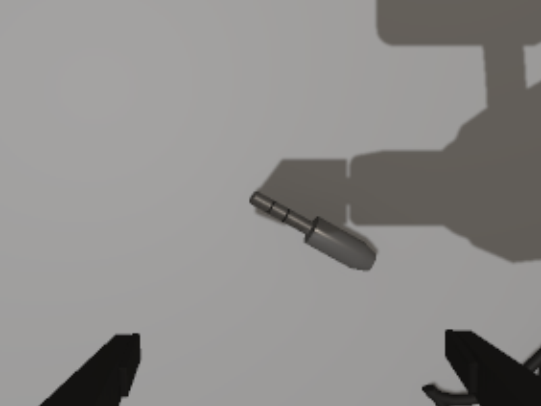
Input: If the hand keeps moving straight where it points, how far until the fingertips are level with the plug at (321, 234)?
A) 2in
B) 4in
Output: B
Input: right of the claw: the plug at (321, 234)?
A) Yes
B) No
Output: A
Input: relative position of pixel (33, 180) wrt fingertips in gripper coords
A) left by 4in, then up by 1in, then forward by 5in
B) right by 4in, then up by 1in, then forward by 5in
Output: A
